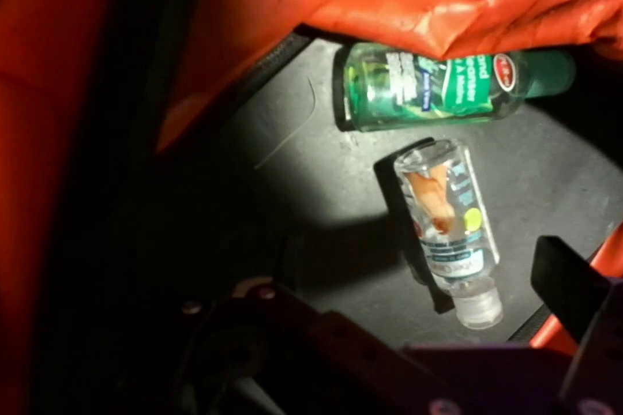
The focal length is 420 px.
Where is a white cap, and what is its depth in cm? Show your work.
Pixel: (474, 294)
Edge pixels: (455, 310), (499, 296)
Size in the image = sqrt((499 - 455)**2 + (310 - 296)**2) = 46 px
Real size ~ 2.3 cm
Depth = focal length * real size / size in the image = 420 * 2.3 / 46 = 21.0 cm
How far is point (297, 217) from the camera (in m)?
0.206
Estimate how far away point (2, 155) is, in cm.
9.0
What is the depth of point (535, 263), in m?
0.159
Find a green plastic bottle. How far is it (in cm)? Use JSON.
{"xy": [407, 90], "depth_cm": 18.2}
